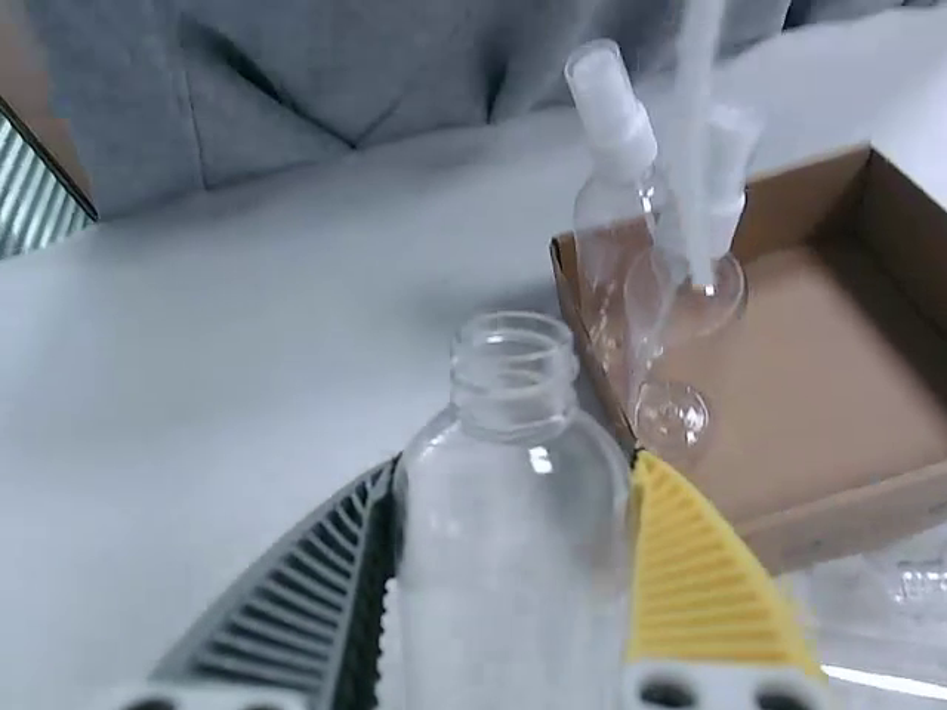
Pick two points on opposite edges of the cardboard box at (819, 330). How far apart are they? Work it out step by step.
Real size ≈ 17.5 cm
Edge pixels: (819, 160), (819, 559)
Size in pixels = 559 − 160 = 399 px
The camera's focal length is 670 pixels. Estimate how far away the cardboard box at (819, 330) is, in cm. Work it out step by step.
Distance from the camera = focal length × real size ÷ size in pixels = 670 × 17.5 ÷ 399 = 29.4 cm
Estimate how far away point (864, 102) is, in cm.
40.1
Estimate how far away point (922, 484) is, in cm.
22.4
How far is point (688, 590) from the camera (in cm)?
8.9
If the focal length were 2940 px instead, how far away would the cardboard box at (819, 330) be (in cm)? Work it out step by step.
Distance from the camera = focal length × real size ÷ size in pixels = 2940 × 17.5 ÷ 399 = 128.9 cm
